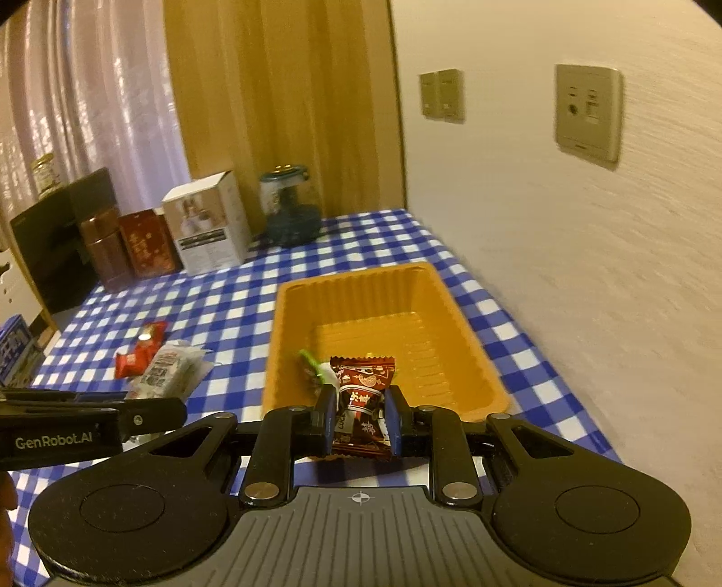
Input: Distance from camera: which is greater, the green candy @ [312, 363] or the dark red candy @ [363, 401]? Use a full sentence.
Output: For the green candy @ [312, 363] versus the dark red candy @ [363, 401], the deeper object is the green candy.
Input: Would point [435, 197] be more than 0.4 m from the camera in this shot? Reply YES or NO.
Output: YES
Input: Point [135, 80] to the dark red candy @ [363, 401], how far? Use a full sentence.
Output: Point [135, 80] and the dark red candy @ [363, 401] sit about 1.795 m from each other.
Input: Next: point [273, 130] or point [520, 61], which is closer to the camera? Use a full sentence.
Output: Between point [273, 130] and point [520, 61], the one closer to the camera is point [520, 61].
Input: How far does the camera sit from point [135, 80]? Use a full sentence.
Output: The distance from the camera to point [135, 80] is 1.042 m.
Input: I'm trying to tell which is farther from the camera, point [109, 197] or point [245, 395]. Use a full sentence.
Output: Of point [109, 197] and point [245, 395], the one sitting further away is point [109, 197].
